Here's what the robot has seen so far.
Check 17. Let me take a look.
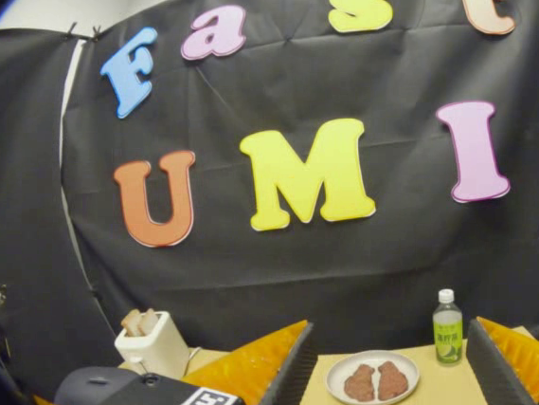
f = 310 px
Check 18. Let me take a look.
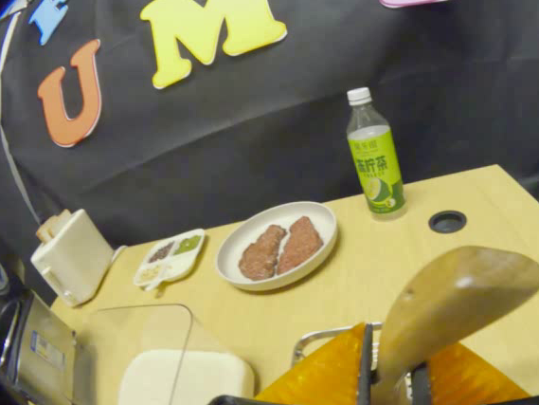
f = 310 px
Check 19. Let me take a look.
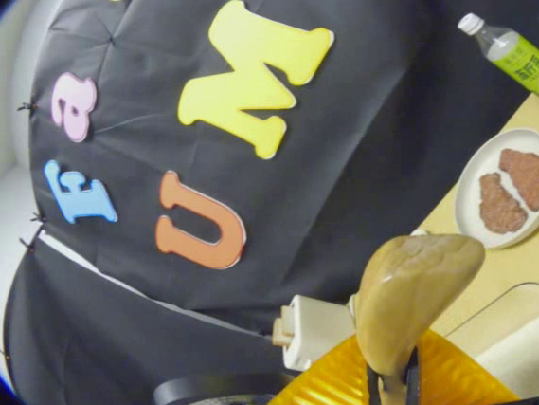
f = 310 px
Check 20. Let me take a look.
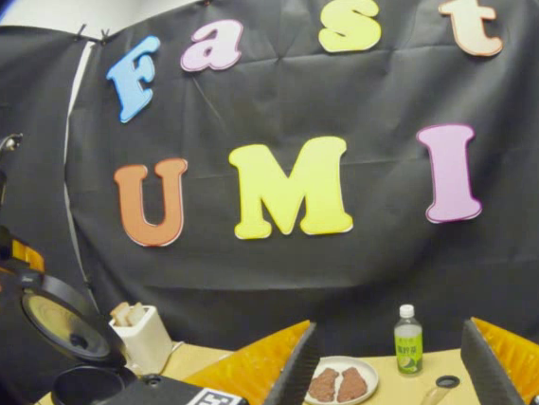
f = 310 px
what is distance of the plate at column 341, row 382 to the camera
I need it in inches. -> 22.2 in
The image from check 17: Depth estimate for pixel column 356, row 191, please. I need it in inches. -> 30.0 in
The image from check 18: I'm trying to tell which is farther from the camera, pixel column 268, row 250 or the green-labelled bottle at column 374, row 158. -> pixel column 268, row 250
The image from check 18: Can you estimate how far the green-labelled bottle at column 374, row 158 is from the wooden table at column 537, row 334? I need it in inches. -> 11.9 in
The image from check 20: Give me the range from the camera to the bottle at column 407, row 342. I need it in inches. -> 20.7 in
